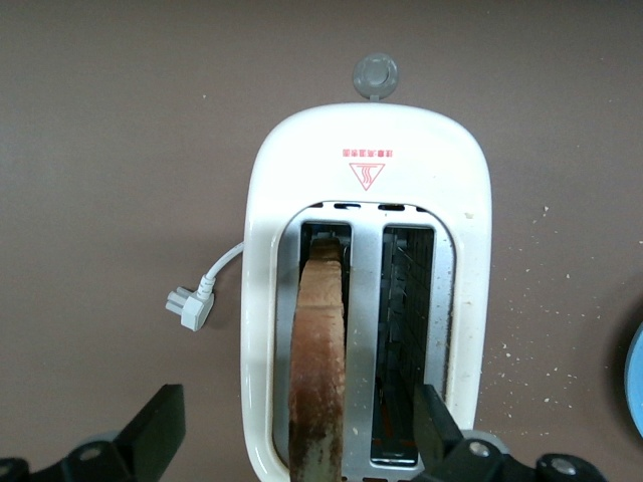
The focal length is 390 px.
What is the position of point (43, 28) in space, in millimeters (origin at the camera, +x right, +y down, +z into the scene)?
(-250, -193, 344)

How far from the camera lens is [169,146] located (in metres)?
0.35

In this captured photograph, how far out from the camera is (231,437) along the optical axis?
37.7cm

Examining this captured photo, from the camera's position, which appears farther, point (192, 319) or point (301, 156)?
point (192, 319)

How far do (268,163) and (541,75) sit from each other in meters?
0.28

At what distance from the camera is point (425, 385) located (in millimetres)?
145

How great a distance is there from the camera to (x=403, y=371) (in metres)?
0.24

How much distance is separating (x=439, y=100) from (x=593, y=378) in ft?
0.95

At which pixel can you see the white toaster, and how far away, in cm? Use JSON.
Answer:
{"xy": [264, 301], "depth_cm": 19.8}

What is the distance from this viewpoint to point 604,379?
355 mm

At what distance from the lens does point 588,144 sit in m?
0.34

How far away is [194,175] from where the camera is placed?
1.155 feet

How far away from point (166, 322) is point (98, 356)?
0.08m

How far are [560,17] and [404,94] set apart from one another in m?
0.14

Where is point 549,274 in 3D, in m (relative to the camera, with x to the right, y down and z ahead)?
(0.202, 0.026, 0.348)

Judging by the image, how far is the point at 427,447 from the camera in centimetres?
12.8

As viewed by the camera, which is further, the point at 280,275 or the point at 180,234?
the point at 180,234

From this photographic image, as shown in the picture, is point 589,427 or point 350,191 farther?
point 589,427
